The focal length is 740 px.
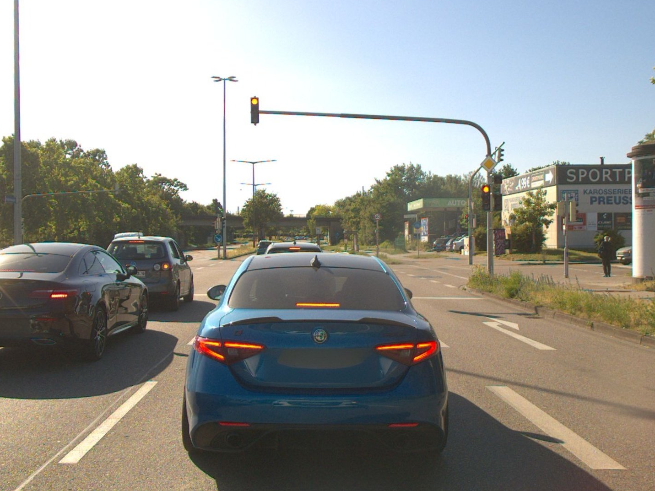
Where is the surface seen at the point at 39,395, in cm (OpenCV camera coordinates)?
(-291, 144, 742)

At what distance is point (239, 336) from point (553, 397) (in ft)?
14.1

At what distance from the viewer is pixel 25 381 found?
8006 millimetres

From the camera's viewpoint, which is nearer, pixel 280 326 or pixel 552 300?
pixel 280 326

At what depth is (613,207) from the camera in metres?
56.0

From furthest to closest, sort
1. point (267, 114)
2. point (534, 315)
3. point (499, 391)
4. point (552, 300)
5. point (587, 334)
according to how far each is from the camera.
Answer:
1. point (267, 114)
2. point (552, 300)
3. point (534, 315)
4. point (587, 334)
5. point (499, 391)

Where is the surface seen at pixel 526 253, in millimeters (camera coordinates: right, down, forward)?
(14397, 536, 53721)

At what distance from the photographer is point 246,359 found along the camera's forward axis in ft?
14.9

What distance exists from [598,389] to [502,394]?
3.73 feet

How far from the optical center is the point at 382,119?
974 inches

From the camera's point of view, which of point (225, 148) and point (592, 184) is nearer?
point (592, 184)

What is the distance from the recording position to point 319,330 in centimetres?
452

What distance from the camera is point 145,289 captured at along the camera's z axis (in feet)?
41.0

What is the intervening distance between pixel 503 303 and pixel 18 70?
17.9 metres

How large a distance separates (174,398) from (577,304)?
10.8m

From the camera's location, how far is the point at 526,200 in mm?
53289

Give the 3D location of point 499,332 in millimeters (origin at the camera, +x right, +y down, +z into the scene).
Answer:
(3044, 1467, 13130)

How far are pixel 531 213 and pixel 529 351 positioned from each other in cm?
4353

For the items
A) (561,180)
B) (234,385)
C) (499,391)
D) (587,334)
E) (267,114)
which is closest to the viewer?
(234,385)

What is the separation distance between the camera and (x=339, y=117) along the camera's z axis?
24.8m

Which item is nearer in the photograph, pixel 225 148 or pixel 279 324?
pixel 279 324

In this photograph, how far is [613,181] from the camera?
5586cm

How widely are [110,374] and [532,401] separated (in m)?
4.62
